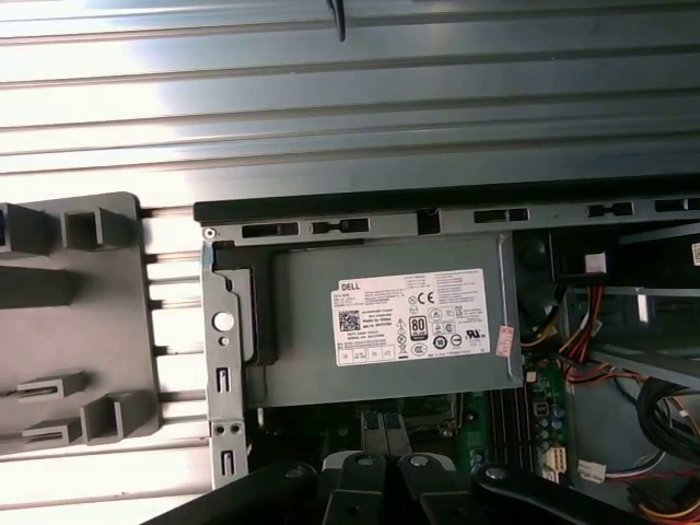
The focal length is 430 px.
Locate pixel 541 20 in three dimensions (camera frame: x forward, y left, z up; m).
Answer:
(0.388, -0.174, 0.225)

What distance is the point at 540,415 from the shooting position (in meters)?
0.349

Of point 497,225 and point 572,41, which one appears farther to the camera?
point 572,41

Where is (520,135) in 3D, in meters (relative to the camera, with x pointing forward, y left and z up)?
(0.383, -0.151, 0.119)

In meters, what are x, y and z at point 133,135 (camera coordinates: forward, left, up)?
(0.374, 0.188, 0.116)

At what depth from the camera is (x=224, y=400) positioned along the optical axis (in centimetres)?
19.8

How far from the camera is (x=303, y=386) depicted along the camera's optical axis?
0.701 ft

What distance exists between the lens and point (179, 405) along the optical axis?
36.7 cm

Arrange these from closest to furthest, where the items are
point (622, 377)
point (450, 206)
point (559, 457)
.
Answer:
1. point (450, 206)
2. point (559, 457)
3. point (622, 377)

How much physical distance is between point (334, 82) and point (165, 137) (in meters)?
0.155

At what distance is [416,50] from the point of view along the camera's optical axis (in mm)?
383

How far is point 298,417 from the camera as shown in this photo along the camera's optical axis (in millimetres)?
350

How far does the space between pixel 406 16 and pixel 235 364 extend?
13.50 inches

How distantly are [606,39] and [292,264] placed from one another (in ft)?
1.233

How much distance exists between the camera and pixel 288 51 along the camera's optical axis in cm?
38.0

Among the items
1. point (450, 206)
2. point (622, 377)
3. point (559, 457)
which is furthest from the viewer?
point (622, 377)

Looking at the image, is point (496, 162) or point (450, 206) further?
point (496, 162)

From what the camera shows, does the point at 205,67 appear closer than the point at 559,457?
No

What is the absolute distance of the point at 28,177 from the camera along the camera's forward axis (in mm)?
371

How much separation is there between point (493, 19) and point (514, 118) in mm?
93

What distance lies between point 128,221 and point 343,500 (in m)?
0.344

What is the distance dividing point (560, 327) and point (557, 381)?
4.5 cm

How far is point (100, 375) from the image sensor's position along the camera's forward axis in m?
0.361
